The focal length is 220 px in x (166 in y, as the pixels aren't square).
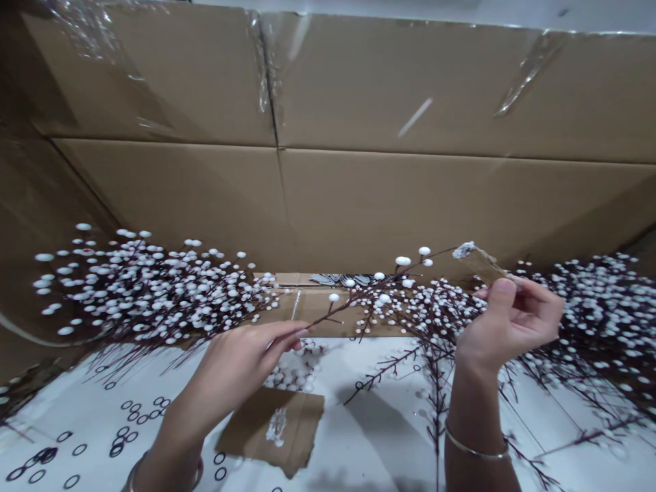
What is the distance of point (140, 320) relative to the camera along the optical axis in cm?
45.8

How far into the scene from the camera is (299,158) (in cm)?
36.4

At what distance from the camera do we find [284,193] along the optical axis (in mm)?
412

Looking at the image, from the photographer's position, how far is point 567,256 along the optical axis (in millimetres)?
492

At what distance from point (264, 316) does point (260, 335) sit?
337mm

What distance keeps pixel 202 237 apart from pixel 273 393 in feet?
1.375

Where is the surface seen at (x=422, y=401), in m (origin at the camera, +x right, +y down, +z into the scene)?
(0.162, 0.353, 0.346)

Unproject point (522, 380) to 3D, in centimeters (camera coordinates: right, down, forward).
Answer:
(36.3, 33.3, 36.2)

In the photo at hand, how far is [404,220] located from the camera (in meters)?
0.447

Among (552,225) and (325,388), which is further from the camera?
(552,225)

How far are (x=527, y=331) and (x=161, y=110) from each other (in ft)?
1.890

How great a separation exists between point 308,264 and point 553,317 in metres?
0.462

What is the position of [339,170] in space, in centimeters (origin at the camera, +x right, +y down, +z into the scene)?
(2.0, -17.4, 37.6)

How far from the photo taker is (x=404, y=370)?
0.391m

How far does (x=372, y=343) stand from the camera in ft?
1.481

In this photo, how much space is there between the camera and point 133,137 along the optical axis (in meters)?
0.374

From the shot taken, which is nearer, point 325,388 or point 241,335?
point 241,335

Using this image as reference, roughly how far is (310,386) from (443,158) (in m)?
0.566

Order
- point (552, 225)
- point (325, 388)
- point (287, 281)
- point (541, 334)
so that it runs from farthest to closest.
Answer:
point (287, 281)
point (552, 225)
point (325, 388)
point (541, 334)

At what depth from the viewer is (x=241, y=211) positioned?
44.5 cm

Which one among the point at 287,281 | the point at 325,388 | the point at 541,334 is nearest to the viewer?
the point at 541,334

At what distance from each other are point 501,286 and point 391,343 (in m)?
0.342

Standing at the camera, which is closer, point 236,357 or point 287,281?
point 236,357
